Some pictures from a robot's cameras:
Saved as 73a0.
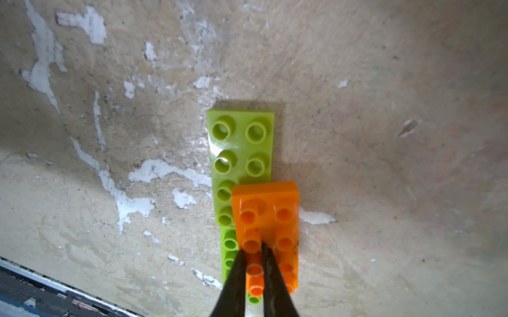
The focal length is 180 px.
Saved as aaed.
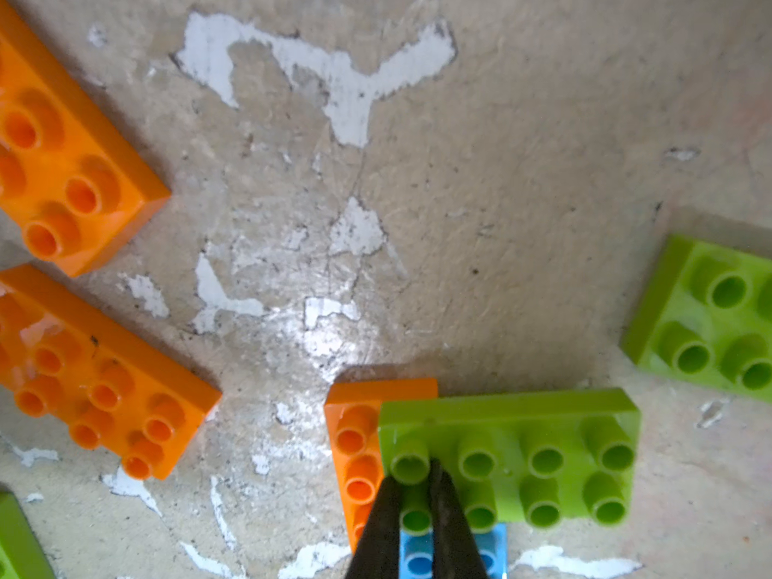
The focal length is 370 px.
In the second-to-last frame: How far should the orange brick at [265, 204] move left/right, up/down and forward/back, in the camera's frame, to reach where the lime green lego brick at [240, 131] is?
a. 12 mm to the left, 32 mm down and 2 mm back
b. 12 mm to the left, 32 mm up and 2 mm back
b. 12 mm to the left, 32 mm up and 2 mm back
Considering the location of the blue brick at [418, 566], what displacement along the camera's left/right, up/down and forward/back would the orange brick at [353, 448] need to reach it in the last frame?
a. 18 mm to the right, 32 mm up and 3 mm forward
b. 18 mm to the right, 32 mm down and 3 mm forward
b. 18 mm to the right, 32 mm down and 3 mm forward
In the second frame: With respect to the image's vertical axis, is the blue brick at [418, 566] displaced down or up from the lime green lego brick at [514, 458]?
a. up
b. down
b. down
